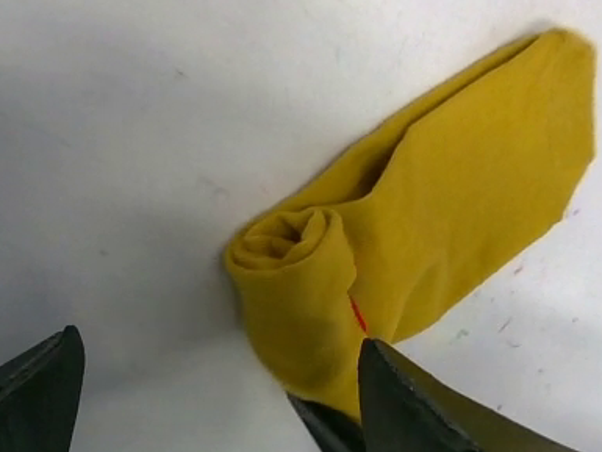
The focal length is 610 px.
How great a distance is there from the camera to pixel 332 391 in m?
0.176

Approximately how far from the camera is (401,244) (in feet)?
0.660

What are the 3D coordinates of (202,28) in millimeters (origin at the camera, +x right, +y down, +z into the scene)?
(-25, -48, 154)

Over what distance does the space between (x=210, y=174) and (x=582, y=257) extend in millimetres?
216

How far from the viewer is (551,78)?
0.236 metres

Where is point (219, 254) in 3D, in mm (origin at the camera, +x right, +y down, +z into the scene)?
(-24, 8, 177)

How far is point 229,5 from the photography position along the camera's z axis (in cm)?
15.6

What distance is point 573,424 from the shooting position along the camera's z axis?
370 mm

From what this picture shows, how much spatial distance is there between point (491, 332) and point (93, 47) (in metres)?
0.214

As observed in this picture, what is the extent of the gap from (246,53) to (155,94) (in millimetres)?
28

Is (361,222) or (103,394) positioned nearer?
(103,394)

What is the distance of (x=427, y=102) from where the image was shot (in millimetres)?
209

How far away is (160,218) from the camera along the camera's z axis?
16.2 centimetres

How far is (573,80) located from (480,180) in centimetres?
5.6

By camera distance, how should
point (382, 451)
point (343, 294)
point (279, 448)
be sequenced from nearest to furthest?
1. point (382, 451)
2. point (343, 294)
3. point (279, 448)

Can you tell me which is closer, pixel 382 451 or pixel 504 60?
pixel 382 451

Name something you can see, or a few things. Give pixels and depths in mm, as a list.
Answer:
- yellow sock (451,202): 221 mm

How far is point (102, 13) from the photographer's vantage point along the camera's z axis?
0.138 meters
